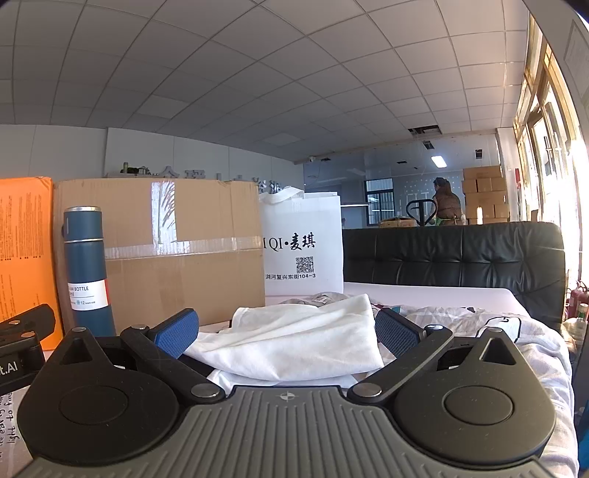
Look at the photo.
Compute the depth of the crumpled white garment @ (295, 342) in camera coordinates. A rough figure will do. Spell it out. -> Twenty-nine centimetres.
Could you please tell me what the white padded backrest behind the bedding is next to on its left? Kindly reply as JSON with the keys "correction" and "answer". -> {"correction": "The padded backrest is black, not white.", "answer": "A white bag with black printing is to its left."}
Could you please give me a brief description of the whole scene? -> A black gripper with two wide fingers points into a large room with a tiled ceiling and bright windows on the right. In front of it are a crumpled white cloth and some patterned bedding, with a cardboard box, a dark blue bottle, an orange package and a white printed bag towards the left. Further back, a person in dark clothing is near some stacked cardboard boxes.
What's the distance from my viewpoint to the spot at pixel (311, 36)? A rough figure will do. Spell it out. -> One hundred ninety-two centimetres.
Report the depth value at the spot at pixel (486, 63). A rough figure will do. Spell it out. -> One hundred eighty-five centimetres.
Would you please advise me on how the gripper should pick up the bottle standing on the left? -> Close the fingers gently around the middle of its upright body and lift it straight up so it doesn't tip.
